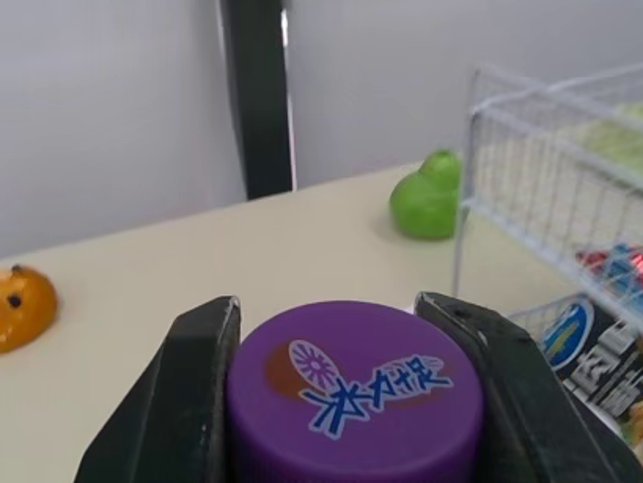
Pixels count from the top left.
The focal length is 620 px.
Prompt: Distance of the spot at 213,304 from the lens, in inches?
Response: About 3.4in

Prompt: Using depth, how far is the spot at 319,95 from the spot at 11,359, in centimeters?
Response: About 51.3cm

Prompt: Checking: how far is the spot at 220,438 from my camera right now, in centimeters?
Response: About 6.7cm

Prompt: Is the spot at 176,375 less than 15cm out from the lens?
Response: Yes

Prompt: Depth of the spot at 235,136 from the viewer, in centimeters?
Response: About 81.1cm

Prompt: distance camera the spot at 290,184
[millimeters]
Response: About 840mm

